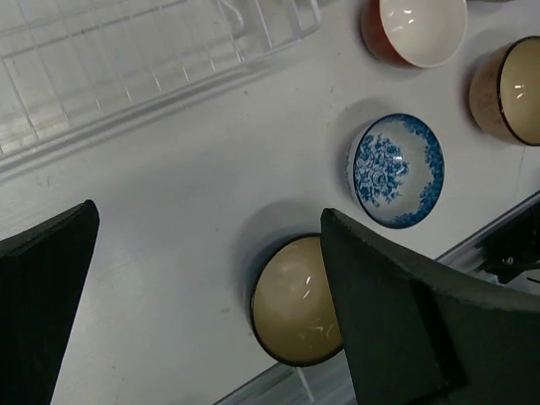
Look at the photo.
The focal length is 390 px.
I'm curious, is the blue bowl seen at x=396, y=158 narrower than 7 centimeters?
nope

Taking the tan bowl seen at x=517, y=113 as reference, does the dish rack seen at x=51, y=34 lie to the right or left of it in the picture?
left

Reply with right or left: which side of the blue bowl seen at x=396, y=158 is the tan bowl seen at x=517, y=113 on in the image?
right

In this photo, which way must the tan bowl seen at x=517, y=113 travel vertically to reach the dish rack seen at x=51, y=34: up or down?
up

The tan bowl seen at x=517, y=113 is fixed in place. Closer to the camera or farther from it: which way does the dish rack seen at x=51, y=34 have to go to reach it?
farther

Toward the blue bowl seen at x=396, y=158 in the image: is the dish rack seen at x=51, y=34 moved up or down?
down

